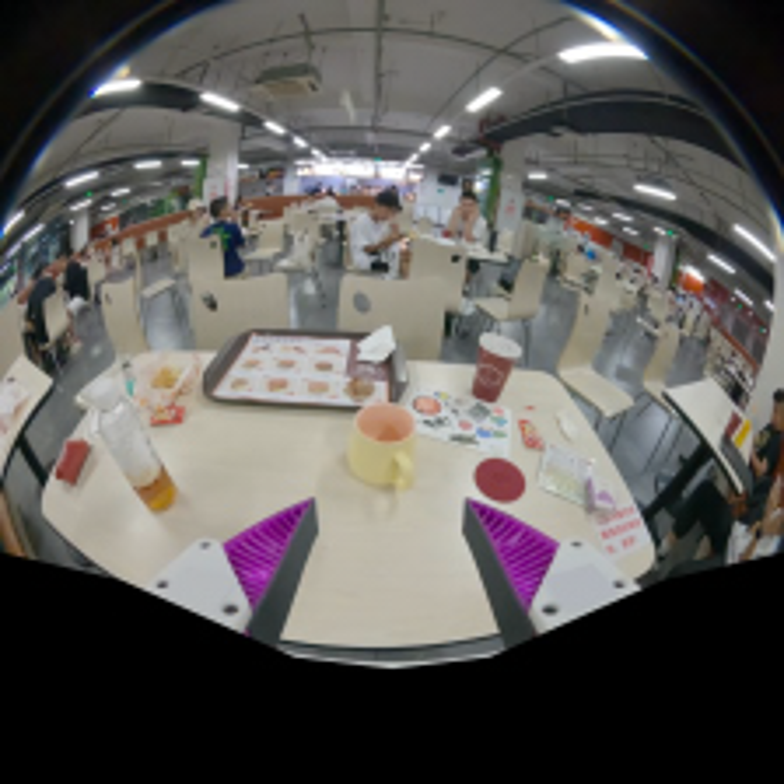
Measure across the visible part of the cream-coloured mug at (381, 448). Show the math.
Real span ≈ 11.7 cm
Opposite edges: (381, 404), (381, 484)
Span in pixels = 484 - 404 = 80 px
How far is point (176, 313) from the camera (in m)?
2.918
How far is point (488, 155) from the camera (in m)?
5.322
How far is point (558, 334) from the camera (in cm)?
327.9
